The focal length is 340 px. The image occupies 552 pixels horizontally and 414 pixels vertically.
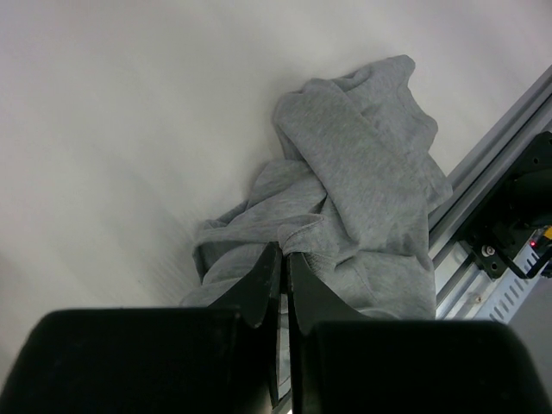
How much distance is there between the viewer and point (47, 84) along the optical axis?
26.5cm

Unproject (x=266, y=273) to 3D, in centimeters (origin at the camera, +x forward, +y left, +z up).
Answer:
(10.6, 0.4, -2.1)

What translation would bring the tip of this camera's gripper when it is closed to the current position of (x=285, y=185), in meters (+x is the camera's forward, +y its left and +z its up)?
(0.140, -0.003, 0.038)

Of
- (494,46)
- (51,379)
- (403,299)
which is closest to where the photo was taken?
(51,379)

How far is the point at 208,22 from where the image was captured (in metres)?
0.309

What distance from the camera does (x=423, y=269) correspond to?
0.311 m

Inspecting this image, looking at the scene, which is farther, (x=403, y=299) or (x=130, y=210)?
(x=403, y=299)

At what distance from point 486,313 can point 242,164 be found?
12.14 inches

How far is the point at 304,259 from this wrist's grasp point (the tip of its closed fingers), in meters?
0.027

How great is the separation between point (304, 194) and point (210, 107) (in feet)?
0.384

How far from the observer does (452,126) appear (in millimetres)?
384

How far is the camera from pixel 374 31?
0.364m

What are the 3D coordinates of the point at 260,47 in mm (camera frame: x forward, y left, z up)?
(322, 20, 153)

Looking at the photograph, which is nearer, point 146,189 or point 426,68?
point 146,189

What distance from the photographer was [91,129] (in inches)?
10.68

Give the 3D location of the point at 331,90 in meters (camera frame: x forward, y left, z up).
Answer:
(0.304, -0.046, 0.106)

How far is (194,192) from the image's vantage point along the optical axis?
29.0 centimetres

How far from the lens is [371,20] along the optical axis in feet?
1.195

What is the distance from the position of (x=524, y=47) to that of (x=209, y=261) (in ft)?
1.578

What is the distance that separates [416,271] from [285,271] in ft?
0.740

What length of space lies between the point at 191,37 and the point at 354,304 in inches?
11.07

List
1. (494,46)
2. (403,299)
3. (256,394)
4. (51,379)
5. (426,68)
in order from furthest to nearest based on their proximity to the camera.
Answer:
(494,46) → (426,68) → (403,299) → (256,394) → (51,379)

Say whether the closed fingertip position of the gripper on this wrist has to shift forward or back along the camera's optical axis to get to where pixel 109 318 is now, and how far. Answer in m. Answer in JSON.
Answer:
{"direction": "back", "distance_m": 0.115}

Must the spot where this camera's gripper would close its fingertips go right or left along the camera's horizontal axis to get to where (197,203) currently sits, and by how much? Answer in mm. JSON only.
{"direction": "left", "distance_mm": 73}

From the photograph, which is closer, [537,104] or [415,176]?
[415,176]

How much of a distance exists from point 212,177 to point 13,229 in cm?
15.4

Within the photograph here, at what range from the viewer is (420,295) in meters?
0.319
